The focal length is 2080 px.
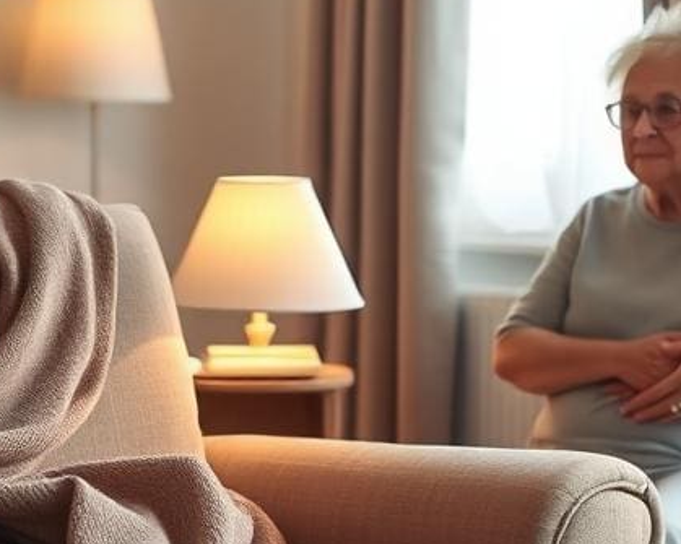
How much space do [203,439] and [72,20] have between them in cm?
193

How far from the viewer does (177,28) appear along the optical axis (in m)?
4.99

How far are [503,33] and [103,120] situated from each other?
1.02 meters

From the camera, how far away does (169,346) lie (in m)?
2.70

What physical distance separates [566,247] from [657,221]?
0.16 m

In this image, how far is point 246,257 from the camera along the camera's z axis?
356 centimetres

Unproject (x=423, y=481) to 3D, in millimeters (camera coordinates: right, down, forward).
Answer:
(99, 250, 2469)

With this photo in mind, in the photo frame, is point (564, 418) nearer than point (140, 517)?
No

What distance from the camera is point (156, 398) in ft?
8.70

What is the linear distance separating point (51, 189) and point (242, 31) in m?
2.46

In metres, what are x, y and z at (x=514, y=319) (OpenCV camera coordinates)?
(0.26, 0.07, 3.06)

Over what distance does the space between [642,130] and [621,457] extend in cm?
47

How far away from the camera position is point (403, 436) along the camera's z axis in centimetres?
436

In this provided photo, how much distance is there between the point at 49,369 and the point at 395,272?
6.52ft

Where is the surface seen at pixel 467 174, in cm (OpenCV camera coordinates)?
(28, -21, 450)

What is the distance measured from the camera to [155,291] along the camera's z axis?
2.71 meters

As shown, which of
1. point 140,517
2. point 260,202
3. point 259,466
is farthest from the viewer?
point 260,202

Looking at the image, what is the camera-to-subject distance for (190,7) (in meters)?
5.00

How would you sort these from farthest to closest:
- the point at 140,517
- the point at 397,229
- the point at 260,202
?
the point at 397,229 > the point at 260,202 > the point at 140,517

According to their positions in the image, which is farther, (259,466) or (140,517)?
(259,466)

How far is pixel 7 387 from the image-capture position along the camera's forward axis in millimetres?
2432

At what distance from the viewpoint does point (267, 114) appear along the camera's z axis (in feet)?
16.8

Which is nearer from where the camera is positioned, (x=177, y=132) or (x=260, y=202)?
(x=260, y=202)
